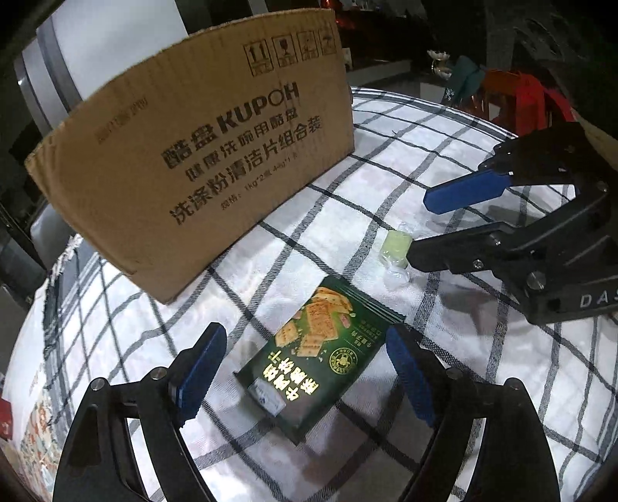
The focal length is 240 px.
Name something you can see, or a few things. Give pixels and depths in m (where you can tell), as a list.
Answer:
- checked tablecloth [400,416]: 0.094 m
- dark green cracker packet [317,355]: 0.112 m
- open-topped cardboard box [201,162]: 0.124 m
- clear wrapper [398,247]

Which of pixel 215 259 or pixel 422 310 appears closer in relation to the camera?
pixel 422 310

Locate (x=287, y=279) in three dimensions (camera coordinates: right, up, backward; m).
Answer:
(-0.012, -0.011, -0.154)

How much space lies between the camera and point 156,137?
0.095 meters

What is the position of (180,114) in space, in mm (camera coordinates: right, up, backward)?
(-68, 80, -97)

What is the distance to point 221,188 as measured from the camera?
145 mm

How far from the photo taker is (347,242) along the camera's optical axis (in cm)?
16.2

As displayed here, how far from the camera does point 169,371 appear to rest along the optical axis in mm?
72

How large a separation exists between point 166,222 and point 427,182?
8.06 inches

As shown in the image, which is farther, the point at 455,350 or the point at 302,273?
the point at 302,273

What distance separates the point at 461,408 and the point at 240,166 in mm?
172

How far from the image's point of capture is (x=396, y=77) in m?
2.244

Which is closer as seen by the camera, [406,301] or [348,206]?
[406,301]

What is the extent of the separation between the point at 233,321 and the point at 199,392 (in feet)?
0.229

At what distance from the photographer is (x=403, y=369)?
87 mm

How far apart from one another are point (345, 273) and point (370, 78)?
2893 millimetres

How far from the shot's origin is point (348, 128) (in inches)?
7.75

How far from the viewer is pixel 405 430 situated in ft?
0.291
